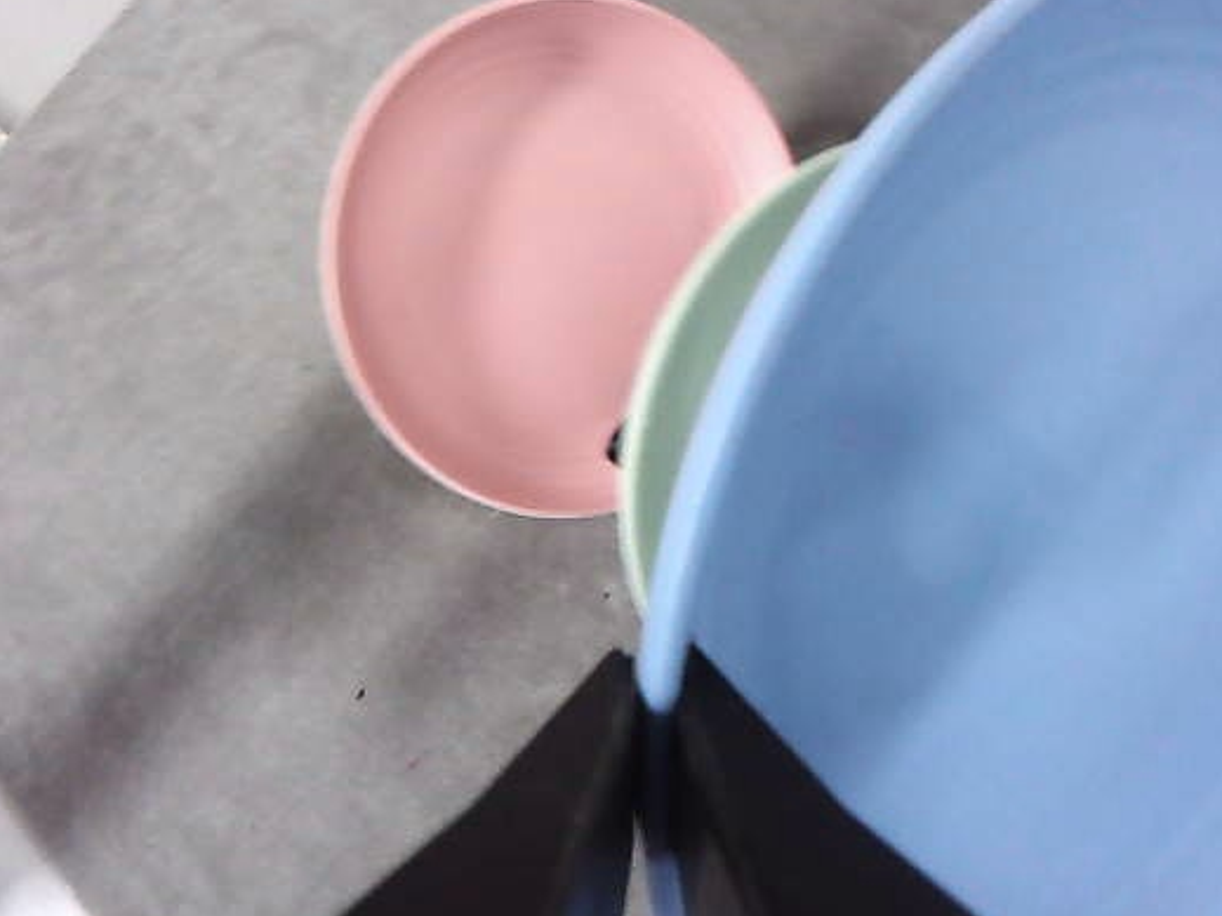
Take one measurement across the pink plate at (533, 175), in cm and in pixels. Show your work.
Real size ≈ 18.8 cm
Edges: (410, 454), (644, 5)
Apparent size = √((644 − 410)² + (454 − 5)²) = 506 px
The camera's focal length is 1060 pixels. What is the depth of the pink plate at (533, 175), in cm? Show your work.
Depth = focal length × real size / apparent size = 1060 × 18.8 / 506 = 39.4 cm
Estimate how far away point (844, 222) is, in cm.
10.2
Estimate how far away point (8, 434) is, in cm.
61.0
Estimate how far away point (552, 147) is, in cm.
42.3
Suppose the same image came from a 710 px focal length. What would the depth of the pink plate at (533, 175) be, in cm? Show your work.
Depth = focal length × real size / apparent size = 710 × 18.8 / 506 = 26.4 cm
